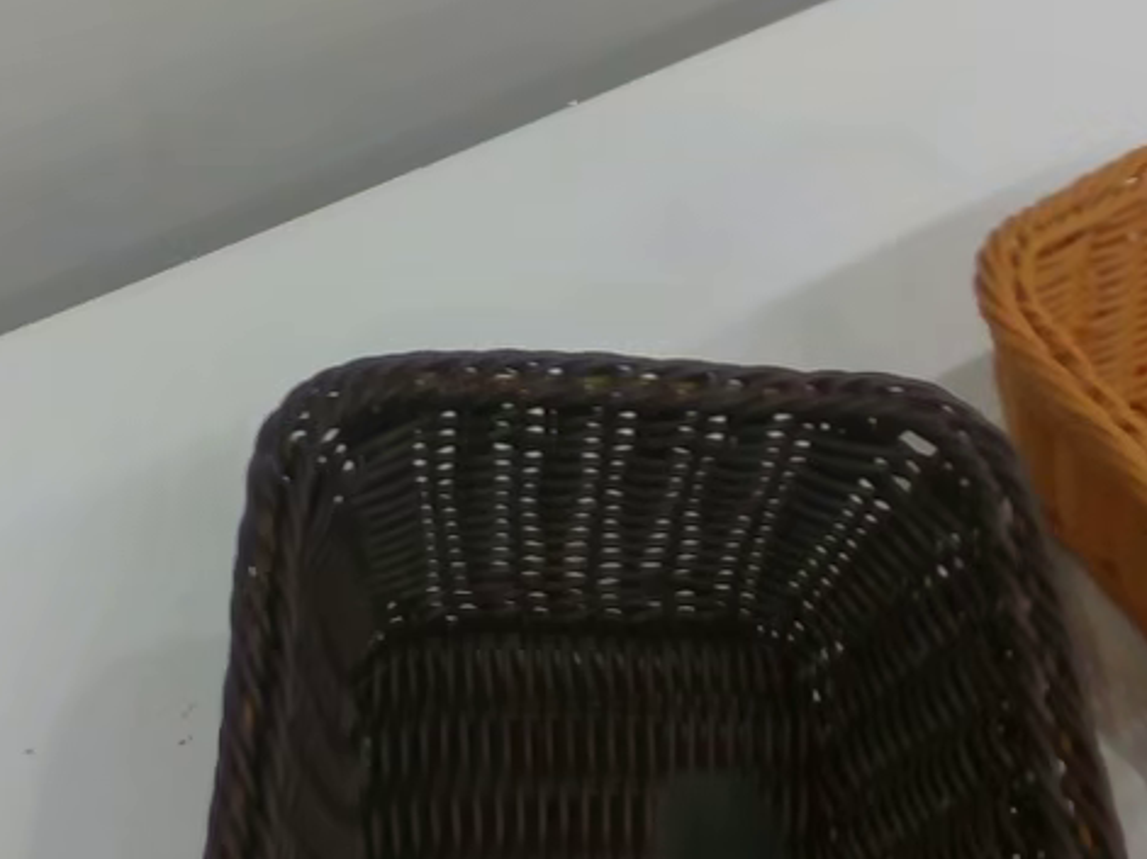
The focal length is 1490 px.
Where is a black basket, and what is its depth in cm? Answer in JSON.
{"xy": [619, 753], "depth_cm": 44.5}
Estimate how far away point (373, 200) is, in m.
0.60
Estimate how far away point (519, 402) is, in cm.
40.6
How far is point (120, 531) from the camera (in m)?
0.50
